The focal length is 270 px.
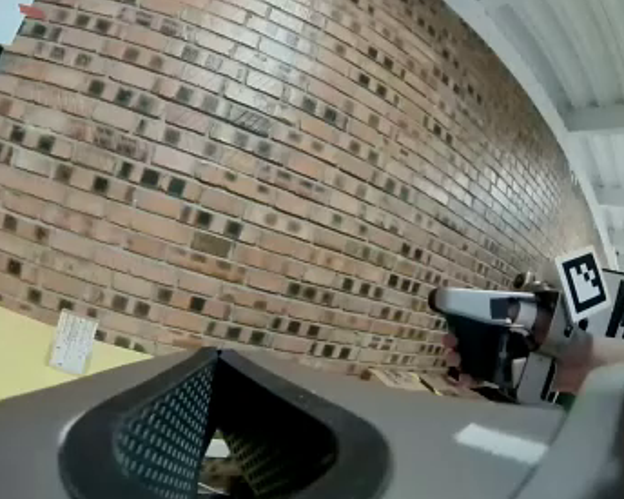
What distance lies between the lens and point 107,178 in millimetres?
540

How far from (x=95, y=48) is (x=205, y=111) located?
36.3 cm

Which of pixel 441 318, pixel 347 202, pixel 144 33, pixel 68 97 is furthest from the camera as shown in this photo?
pixel 441 318

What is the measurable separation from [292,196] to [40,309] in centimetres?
81.2

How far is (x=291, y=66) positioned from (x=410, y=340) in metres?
1.139

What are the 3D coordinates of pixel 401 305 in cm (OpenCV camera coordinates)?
(35.6, 21.9, 112.6)

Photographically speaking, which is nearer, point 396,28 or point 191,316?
point 191,316

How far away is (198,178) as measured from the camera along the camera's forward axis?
66.0cm

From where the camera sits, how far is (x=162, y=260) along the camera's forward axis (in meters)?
0.654

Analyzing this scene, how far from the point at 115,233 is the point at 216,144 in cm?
36.8

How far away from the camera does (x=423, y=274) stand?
45.46 inches

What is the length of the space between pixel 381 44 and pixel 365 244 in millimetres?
715

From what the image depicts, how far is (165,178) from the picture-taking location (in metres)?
0.617

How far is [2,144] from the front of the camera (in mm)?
367

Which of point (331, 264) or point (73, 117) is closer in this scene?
point (73, 117)

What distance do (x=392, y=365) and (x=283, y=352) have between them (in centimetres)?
54.1

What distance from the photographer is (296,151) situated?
0.783 metres

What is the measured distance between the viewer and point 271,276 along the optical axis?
2.695 ft

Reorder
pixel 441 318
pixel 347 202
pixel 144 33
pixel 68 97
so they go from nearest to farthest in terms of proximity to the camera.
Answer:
pixel 68 97
pixel 144 33
pixel 347 202
pixel 441 318

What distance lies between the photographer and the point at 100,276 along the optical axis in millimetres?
577

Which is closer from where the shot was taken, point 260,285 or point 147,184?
point 147,184

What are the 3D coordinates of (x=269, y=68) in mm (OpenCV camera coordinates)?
(-92, -523, 695)

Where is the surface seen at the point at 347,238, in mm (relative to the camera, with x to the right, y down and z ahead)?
(115, -35, 928)
